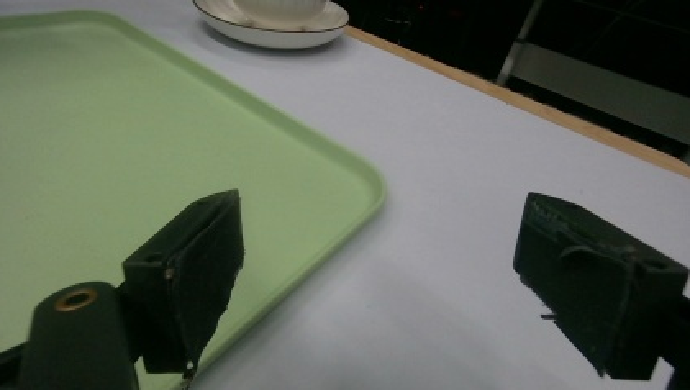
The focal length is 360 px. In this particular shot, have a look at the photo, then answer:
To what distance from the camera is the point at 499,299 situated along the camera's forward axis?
19.5 cm

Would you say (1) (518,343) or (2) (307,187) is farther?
(2) (307,187)

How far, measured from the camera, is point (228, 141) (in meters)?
0.257

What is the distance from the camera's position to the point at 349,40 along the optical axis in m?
0.460

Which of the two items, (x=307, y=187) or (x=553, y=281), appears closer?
(x=553, y=281)

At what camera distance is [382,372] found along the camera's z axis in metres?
0.156

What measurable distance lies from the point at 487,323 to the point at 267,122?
0.205 meters

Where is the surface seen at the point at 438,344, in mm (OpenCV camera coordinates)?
(45, 72, 170)

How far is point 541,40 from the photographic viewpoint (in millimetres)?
1506

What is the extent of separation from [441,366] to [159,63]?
0.337m

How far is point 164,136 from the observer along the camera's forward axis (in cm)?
25.0

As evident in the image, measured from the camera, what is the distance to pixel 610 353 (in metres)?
0.067

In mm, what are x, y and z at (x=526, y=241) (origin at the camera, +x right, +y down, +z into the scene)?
(45, 12, 88)

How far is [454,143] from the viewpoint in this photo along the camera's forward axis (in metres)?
0.311

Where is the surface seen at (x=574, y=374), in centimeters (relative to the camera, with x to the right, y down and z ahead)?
(11.0, 8.6, 17.0)

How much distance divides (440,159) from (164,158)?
0.203 m

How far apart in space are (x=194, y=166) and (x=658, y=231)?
13.19 inches

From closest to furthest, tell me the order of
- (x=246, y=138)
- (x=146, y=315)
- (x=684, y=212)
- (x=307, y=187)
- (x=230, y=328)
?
(x=146, y=315), (x=230, y=328), (x=307, y=187), (x=246, y=138), (x=684, y=212)

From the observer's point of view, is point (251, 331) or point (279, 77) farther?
point (279, 77)

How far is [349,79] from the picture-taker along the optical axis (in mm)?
373

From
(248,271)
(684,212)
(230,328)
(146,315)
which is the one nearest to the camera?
(146,315)

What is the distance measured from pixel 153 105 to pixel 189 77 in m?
0.053

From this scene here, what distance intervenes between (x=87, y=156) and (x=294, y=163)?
131 mm
